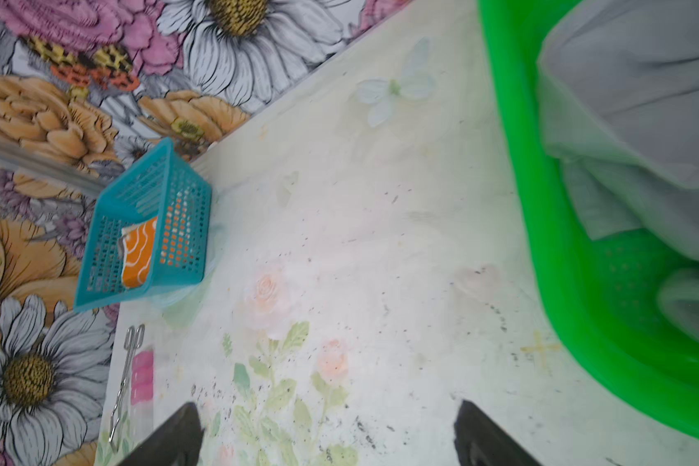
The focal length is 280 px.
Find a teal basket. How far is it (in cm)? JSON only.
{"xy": [144, 195], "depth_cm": 62.5}
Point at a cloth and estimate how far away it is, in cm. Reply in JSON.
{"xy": [636, 55], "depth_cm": 18.7}
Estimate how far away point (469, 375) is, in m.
0.24
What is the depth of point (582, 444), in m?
0.20
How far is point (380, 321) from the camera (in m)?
0.30
